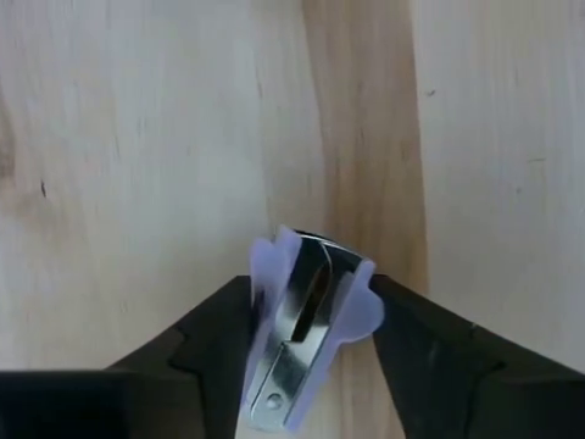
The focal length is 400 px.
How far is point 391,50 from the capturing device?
4.21 inches

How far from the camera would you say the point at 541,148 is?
105mm

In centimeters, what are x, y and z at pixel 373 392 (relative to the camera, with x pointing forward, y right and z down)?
(11.3, 2.3, 4.9)

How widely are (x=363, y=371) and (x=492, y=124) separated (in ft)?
0.25

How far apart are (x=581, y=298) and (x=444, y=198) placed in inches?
1.76

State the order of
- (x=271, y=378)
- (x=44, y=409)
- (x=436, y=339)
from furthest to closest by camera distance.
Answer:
(x=271, y=378) > (x=436, y=339) > (x=44, y=409)

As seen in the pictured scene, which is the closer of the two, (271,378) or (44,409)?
(44,409)

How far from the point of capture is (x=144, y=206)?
0.380ft

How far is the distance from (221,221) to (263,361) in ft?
0.13

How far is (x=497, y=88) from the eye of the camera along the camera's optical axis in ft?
0.34

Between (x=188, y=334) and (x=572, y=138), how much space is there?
106mm

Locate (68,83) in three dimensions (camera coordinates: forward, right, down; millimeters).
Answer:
(116, -67, -41)

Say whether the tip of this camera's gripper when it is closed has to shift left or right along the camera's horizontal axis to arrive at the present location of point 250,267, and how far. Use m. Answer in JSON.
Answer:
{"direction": "left", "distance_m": 0.018}

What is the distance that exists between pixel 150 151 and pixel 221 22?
0.04 metres

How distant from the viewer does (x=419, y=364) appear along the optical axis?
7.8 cm

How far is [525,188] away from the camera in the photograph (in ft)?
0.35

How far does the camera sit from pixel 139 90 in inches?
4.48

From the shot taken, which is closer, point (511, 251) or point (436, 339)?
point (436, 339)

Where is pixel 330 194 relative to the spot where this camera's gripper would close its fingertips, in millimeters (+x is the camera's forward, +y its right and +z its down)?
(1, 5, -27)

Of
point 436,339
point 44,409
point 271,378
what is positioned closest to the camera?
point 44,409

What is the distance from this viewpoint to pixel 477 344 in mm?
68

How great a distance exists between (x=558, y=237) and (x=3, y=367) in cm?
17.1

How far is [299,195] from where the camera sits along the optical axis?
0.366ft

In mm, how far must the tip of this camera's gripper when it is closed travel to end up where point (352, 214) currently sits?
24

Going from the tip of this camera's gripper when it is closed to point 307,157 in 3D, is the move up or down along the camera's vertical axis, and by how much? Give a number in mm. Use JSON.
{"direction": "up", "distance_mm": 37}

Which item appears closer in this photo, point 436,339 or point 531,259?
point 436,339

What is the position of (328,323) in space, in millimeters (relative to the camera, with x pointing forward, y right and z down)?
(100, 9, 26)
